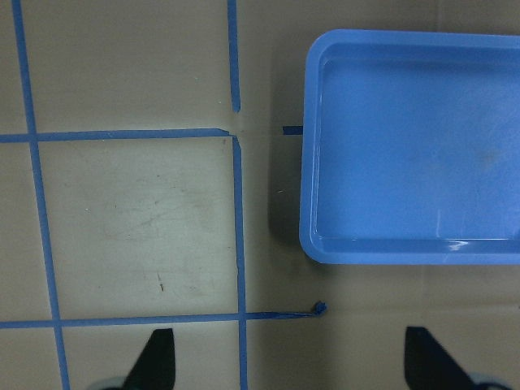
wrist-cam fingertip alignment to the blue tray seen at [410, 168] ... right by 169 mm and up by 57 mm
fingertip advance needed to reach the blue tray ... 316 mm
